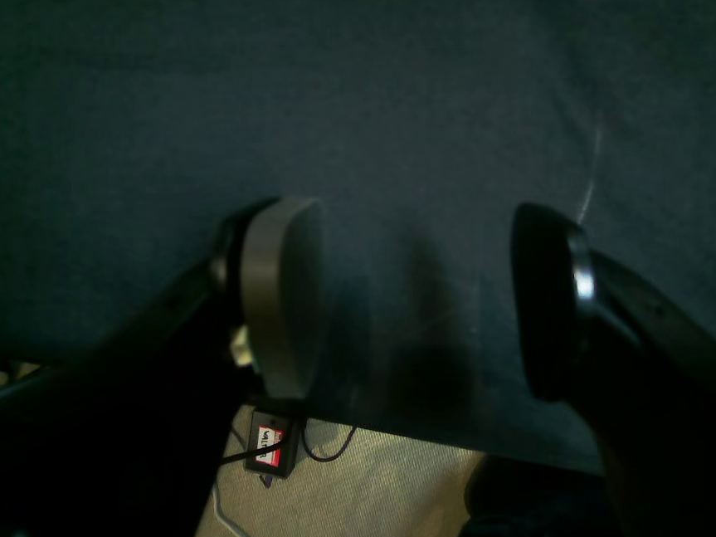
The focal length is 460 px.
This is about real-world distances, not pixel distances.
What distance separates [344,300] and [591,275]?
5.62 inches

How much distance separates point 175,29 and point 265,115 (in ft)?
0.175

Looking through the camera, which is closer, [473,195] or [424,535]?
[473,195]

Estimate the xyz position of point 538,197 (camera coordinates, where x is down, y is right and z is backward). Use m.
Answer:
(-0.030, 0.078, -0.188)

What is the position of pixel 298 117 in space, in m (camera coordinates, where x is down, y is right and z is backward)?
(-0.065, -0.025, -0.202)

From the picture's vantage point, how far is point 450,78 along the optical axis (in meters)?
0.189

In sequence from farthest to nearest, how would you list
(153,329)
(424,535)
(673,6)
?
(424,535), (673,6), (153,329)

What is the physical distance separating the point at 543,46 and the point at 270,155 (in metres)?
0.125

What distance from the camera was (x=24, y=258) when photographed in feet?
0.760

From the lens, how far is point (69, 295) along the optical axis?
23.0cm

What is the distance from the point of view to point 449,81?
19.0 cm

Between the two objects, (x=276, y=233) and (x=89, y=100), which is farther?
(x=89, y=100)

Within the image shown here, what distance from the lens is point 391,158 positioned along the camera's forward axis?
19.7 centimetres

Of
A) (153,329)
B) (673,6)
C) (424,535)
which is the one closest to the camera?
(153,329)

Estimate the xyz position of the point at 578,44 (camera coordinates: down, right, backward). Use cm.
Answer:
(-9.3, 9.2, -17.9)

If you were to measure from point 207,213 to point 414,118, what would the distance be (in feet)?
0.332

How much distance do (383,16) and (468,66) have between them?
41mm

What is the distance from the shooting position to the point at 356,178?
0.659ft

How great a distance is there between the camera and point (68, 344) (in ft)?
0.764

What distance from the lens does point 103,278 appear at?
226mm

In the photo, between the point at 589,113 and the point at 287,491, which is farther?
the point at 287,491

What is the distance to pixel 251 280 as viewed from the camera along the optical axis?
83mm

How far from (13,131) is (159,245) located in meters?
0.084
